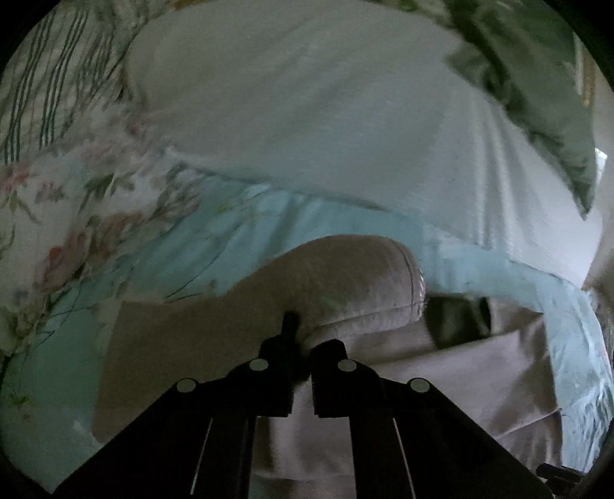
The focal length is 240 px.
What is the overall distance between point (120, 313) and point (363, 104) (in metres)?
0.411

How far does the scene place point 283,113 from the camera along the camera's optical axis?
0.302 m

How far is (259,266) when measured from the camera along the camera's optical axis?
280mm

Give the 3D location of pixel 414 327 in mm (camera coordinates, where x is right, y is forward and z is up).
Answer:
(137, 259, -86)

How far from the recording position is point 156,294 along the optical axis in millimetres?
233

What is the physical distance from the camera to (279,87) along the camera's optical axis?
0.276 m

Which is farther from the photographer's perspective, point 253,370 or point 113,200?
point 113,200

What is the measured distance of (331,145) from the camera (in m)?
0.325

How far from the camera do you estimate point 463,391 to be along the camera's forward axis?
199 mm

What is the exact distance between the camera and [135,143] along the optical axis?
30.6 centimetres

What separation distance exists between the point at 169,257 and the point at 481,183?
19.75 inches

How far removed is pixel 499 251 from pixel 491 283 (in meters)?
0.118

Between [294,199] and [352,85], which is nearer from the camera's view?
[352,85]

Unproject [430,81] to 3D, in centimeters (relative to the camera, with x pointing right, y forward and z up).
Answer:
(18.5, 23.3, 25.3)

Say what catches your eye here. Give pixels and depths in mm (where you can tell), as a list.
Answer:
- white ribbed pillow (326, 115): 297 mm
- floral pillow (77, 200)
- green leafy pillow (537, 77)

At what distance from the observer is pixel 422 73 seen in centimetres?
22.9

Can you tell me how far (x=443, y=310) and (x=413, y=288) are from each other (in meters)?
0.203

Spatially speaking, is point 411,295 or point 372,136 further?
point 372,136
